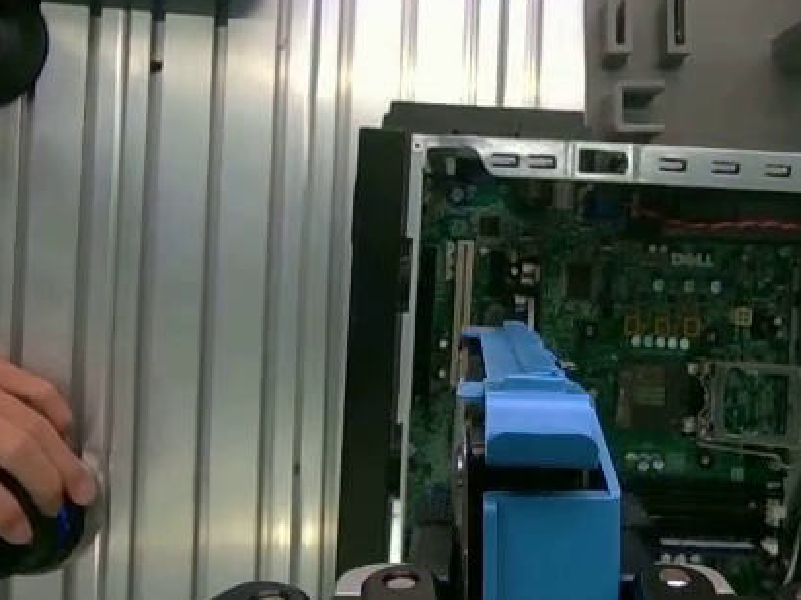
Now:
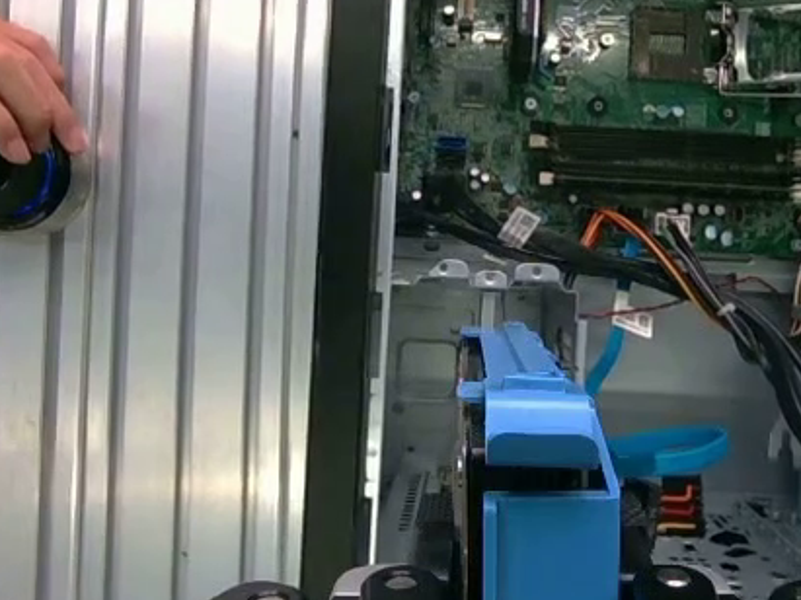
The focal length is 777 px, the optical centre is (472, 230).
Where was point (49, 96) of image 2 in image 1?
[60, 460]
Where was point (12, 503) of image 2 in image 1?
out of view
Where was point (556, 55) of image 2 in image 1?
hidden
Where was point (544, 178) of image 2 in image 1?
hidden
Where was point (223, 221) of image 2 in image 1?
[228, 551]
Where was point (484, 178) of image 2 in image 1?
hidden
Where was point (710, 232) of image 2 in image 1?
hidden
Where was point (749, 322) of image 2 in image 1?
out of view
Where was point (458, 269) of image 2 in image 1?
out of view
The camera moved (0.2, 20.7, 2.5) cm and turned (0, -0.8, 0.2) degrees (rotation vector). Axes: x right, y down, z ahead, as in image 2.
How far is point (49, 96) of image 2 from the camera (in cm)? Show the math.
Same point in image 1: (60, 460)
Lens distortion: small
With the camera's turn undone = (60, 460) rotated by (0, 0.8, -0.2) degrees = (75, 460)
Disparity in y = 460 − 96 = 364 px
Pixels from centre = 460 − 230 = 230 px
Depth = (focal length × move down − pixels from centre × move ahead) ÷ disparity = (777 × 20.7 − 230 × 2.5) ÷ 364 = (16083.9 − 575) ÷ 364 = 15508.9 ÷ 364 = 42.6 cm
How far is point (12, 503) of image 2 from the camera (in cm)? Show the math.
Same point in image 1: out of view, so can't triangulate
Estimated depth ≈ 45.0 cm
